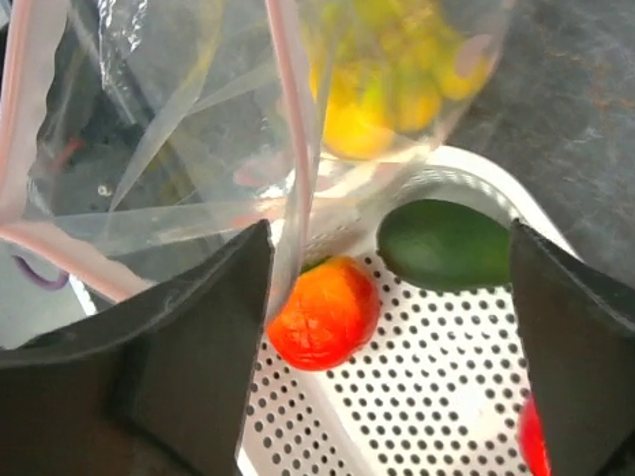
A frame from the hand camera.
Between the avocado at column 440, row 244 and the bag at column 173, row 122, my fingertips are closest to the avocado.
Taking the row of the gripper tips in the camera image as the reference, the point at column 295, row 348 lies below it.
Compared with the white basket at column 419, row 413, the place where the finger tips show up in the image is higher.
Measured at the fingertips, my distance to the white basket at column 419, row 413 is 291 mm.
